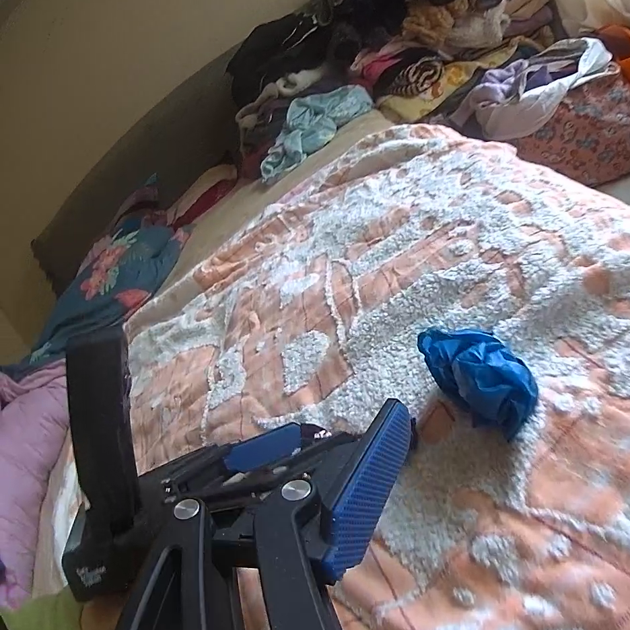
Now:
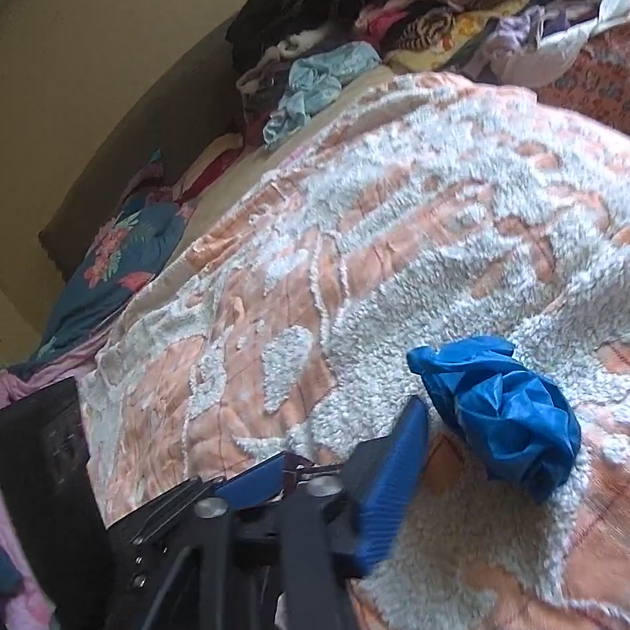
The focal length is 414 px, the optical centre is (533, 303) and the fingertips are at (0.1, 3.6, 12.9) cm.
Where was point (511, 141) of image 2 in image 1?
[493, 190]
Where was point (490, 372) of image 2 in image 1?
[477, 340]
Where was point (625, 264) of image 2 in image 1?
[574, 281]
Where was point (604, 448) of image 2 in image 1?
[555, 402]
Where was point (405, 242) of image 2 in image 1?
[408, 267]
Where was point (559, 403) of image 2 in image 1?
[524, 368]
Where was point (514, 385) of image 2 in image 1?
[493, 349]
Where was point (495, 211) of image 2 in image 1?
[480, 244]
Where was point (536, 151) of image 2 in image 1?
[513, 199]
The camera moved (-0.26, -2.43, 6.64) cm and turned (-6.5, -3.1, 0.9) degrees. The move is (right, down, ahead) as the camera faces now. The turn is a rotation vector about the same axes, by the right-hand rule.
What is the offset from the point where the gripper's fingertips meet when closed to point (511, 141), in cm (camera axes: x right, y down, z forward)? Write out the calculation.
In image 1: (493, 190)
Lens distortion: small
Corrected for the turn = (493, 190) rotated by (6.5, 3.1, -0.9) degrees = (512, 139)
Disparity in y = 139 - 141 = -2 px, too small to triangulate
Depth by eye ≈ 28.0 cm
Right of the camera ≈ -1.6 cm
Down from the camera ≈ -11.6 cm
From the fingertips = (right, down, depth) - fingertips = (-1.6, -11.6, 28.0) - (0.1, 3.6, 12.9) = (-1.7, -15.2, 15.1) cm
Is that point where the fingertips would close? no
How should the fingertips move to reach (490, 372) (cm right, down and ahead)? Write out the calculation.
In image 1: (477, 340)
Lens distortion: small
Corrected for the turn = (477, 340) rotated by (6.5, 3.1, -0.9) degrees = (500, 294)
Disparity in y = 294 - 372 = -78 px
Pixels from centre = 294 - 303 = -9 px
Depth = (focal length * move down - pixels from centre * move ahead) / disparity = (414 * (-2.43) - (-9) * 6.64) / (-78) = (-1006.02 - (-59.76)) / (-78) = -946.26 / (-78) = 12.1 cm
Right of the camera = (x - centre x) * depth / focal length = (490 - 533) * 12.1 / 414 = -1.3 cm
Down from the camera = (y - centre y) * depth / focal length = (372 - 303) * 12.1 / 414 = 2.0 cm
From the fingertips = (right, down, depth) - fingertips = (-1.3, 2.0, 12.1) - (0.1, 3.6, 12.9) = (-1.4, -1.6, -0.8) cm
Is that point where the fingertips would close? maybe
